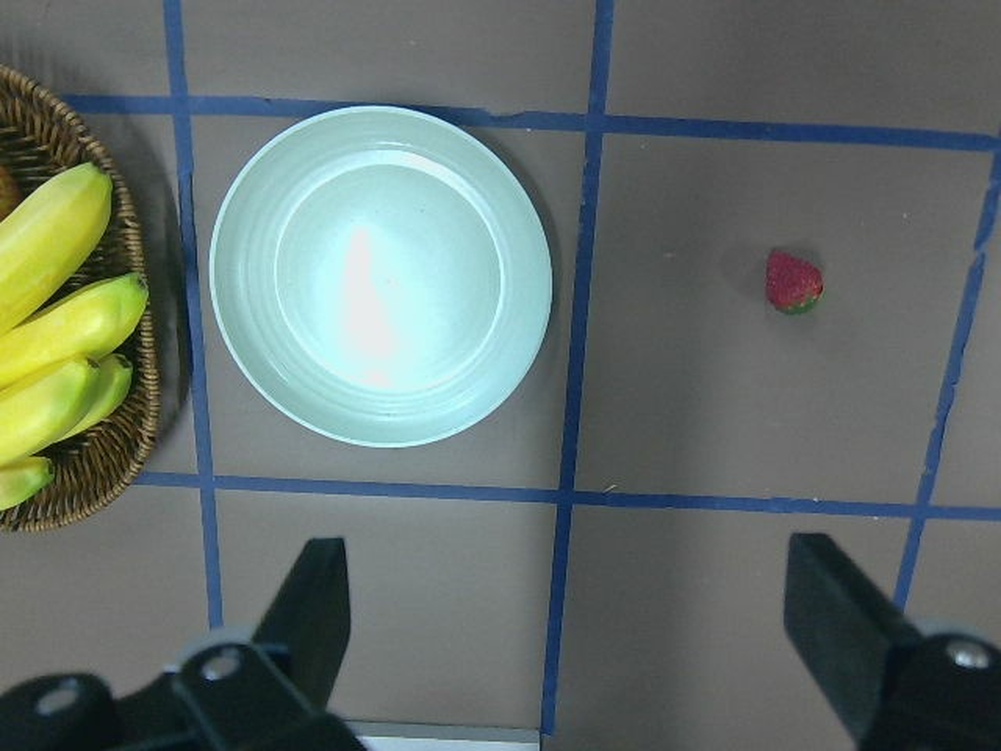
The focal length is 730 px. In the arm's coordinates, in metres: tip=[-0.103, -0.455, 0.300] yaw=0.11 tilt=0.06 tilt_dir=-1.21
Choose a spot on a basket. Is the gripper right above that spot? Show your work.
Basket: at (47, 140)
Spot straight below the gripper: (535, 314)
Offset right in the image ≈ -0.273 m
Offset up in the image ≈ 0.105 m
Image right, in the arm's axes = (cos(yaw), sin(yaw)) = (cos(0.11), sin(0.11)) = (0.994, 0.110)
Image up, in the arm's axes = (-sin(yaw), cos(yaw)) = (-0.110, 0.994)
Move = offset right * image right + offset up * image up = -0.273 * (0.994, 0.110) + 0.105 * (-0.110, 0.994) = (-0.283, 0.074) m
Goal = tip + move = (-0.103, -0.455) + (-0.283, 0.074) = (-0.386, -0.381) m
Length of the move = sqrt((-0.283)^2 + 0.074^2) = 0.293 m
Lined up (within 0.02 m)? 0.293 >= 0.02, so no
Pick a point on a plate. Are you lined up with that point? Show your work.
Plate: at (380, 269)
Spot straight below the gripper: (535, 314)
Offset right in the image ≈ -0.092 m
Offset up in the image ≈ 0.026 m
Image right, in the arm's axes = (cos(yaw), sin(yaw)) = (cos(0.11), sin(0.11)) = (0.994, 0.110)
Image up, in the arm's axes = (-sin(yaw), cos(yaw)) = (-0.110, 0.994)
Move = offset right * image right + offset up * image up = -0.092 * (0.994, 0.110) + 0.026 * (-0.110, 0.994) = (-0.094, 0.016) m
Goal = tip + move = (-0.103, -0.455) + (-0.094, 0.016) = (-0.197, -0.439) m
Length of the move = sqrt((-0.094)^2 + 0.016^2) = 0.095 m
Lined up (within 0.02 m)? 0.095 >= 0.02, so no
